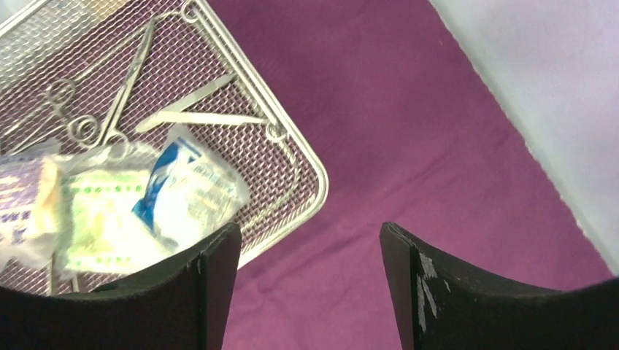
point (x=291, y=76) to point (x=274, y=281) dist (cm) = 19.1
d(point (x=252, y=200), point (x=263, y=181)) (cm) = 2.0
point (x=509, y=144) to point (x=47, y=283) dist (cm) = 45.3
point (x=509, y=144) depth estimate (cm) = 29.1
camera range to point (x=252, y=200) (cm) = 29.4
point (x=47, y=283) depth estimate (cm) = 29.7
